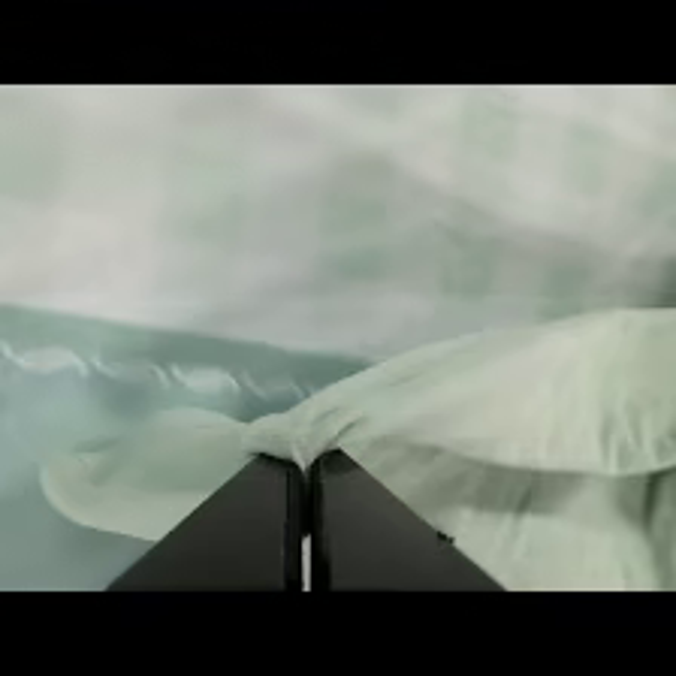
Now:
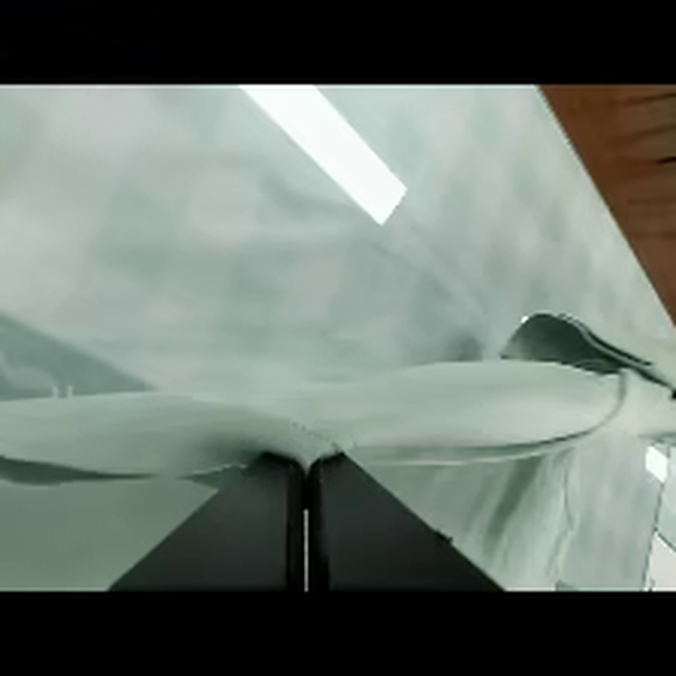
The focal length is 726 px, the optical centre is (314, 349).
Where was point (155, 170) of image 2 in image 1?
[217, 136]
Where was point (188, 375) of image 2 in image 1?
[300, 343]
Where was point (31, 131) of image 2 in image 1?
[73, 141]
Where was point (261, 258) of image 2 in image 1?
[361, 193]
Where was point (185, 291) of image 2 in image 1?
[279, 256]
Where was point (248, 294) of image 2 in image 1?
[354, 237]
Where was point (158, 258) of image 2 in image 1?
[241, 230]
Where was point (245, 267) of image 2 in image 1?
[345, 209]
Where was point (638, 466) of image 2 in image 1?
out of view
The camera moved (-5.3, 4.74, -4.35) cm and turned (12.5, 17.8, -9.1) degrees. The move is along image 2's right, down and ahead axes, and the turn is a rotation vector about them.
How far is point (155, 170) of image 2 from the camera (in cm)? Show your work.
Same point in image 1: (217, 136)
Lens distortion: small
With the camera's turn undone = (217, 136) rotated by (-12.5, -17.8, 9.1) degrees = (5, 258)
Parallax in x = 5 - 155 = -150 px
Pixels from centre = 5 - 314 = -309 px
Depth = (focal length * move right - pixels from centre * move ahead) / parallax = (726 * (-5.3) - (-309) * (-4.35)) / (-150) = (-3847.8 - 1344.15) / (-150) = -5191.95 / (-150) = 34.6 cm
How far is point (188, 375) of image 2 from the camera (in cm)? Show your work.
Same point in image 1: (300, 343)
Lens distortion: small
With the camera's turn undone = (300, 343) rotated by (-12.5, -17.8, 9.1) degrees = (50, 487)
Parallax in x = 50 - 188 = -138 px
Pixels from centre = 50 - 314 = -264 px
Depth = (focal length * move right - pixels from centre * move ahead) / parallax = (726 * (-5.3) - (-264) * (-4.35)) / (-138) = (-3847.8 - 1148.4) / (-138) = -4996.2 / (-138) = 36.2 cm
